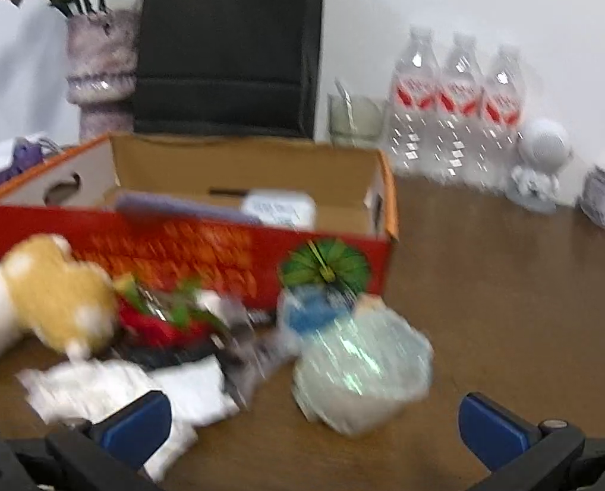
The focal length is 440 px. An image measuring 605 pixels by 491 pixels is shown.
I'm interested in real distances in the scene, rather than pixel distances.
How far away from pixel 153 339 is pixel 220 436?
0.068 meters

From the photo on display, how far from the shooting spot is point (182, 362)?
0.223m

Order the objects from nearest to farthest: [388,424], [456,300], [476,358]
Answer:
[388,424], [476,358], [456,300]

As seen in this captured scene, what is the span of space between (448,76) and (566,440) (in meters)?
0.582

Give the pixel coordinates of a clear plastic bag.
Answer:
[363,368]

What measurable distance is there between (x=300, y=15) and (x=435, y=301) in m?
0.390

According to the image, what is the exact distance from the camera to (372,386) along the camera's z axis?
0.634 feet

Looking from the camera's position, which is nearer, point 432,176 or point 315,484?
point 315,484

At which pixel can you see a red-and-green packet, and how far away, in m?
(155, 320), 0.241 m

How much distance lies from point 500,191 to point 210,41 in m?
0.473

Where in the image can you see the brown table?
[523,279]

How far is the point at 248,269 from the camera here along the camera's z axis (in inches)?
11.40

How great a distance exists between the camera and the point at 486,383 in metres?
0.255

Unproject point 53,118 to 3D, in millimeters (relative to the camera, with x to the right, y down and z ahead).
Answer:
(-507, -271, 775)

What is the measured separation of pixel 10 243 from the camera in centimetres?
31.1

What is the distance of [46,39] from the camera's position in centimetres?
70.4

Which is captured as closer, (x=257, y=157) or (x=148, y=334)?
(x=148, y=334)

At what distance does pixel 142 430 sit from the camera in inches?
4.18

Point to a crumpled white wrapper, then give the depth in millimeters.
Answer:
(119,392), 192 millimeters

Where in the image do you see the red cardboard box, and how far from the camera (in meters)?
[191,243], 0.285 meters

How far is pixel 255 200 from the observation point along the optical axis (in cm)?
38.0

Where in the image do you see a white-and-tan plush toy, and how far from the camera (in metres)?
[18,306], 0.239 metres

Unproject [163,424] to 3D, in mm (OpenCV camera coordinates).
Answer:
(-41, 52, 118)
